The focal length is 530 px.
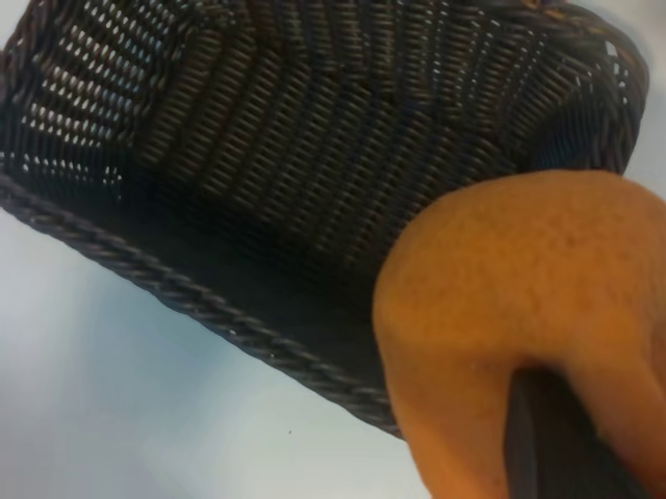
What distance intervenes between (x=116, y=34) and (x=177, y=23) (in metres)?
0.04

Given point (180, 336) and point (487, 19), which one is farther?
point (180, 336)

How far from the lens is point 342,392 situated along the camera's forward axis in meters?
0.22

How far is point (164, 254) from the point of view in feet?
0.89

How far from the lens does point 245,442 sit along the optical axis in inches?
13.15

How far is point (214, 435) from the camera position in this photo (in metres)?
0.34

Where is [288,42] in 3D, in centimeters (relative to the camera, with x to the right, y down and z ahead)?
(-3.1, -12.6, 34.5)

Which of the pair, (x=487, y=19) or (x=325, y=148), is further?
(x=325, y=148)

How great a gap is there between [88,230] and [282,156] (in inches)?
5.19

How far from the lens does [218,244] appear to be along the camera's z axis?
335 millimetres

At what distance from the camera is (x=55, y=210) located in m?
0.27

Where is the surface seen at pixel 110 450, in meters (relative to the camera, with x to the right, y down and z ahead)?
(-0.147, 0.139, 0.352)

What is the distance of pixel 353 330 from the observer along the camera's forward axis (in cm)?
29.5

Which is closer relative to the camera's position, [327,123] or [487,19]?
[487,19]

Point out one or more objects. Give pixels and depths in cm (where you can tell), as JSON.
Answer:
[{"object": "orange", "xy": [516, 301]}, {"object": "basket", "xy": [312, 135], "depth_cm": 35.2}]

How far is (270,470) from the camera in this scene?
0.33m

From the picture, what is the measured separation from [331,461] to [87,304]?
0.20 meters

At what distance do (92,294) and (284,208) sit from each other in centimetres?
15.4
